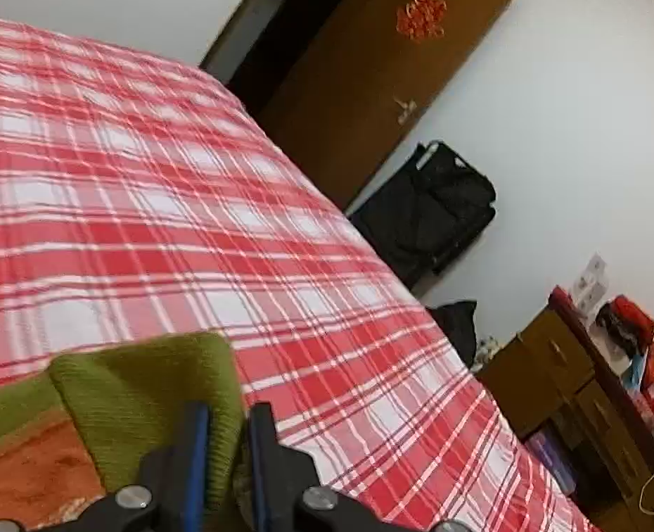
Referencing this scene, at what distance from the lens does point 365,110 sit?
8.165 feet

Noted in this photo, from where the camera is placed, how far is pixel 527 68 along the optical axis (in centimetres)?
202.5

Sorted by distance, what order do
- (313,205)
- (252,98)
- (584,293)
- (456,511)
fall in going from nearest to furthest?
(456,511)
(313,205)
(584,293)
(252,98)

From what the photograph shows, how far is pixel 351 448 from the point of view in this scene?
384 mm

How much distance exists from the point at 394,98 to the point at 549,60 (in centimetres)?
97.5

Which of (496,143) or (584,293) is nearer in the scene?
(584,293)

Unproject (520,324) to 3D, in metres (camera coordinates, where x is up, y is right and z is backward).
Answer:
(-0.266, 0.985, -1.999)

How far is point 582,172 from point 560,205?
214 mm

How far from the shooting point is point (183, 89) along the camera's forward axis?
3.206 ft

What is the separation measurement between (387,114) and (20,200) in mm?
2344

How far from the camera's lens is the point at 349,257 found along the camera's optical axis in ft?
2.518

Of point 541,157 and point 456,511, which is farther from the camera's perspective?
point 541,157

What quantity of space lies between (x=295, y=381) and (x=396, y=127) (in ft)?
7.328

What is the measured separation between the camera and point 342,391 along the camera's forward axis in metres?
0.446

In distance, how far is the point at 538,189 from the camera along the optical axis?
198.7 centimetres

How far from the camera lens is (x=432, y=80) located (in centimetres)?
226.9

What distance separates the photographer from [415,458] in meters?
0.439

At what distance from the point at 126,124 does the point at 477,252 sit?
1.911 meters

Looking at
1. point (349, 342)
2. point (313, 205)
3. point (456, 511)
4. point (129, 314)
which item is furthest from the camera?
point (313, 205)

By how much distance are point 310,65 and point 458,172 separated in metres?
1.266

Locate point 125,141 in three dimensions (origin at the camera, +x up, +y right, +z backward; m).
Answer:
(0.186, -0.281, -0.553)

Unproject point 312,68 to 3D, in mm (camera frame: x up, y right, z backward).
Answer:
(1327, -41, -2694)

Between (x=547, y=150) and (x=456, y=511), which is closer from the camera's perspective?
(x=456, y=511)
